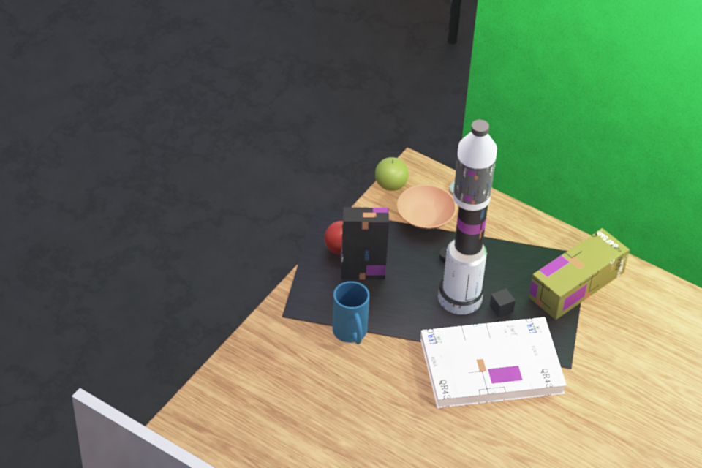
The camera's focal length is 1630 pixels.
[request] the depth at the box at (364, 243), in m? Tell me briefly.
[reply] Approximately 3.10 m.
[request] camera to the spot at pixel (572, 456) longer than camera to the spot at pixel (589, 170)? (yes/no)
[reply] No
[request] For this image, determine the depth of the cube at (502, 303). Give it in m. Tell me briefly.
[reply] About 3.10 m.
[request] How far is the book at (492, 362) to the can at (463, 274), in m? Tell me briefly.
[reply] Estimated: 0.17 m.
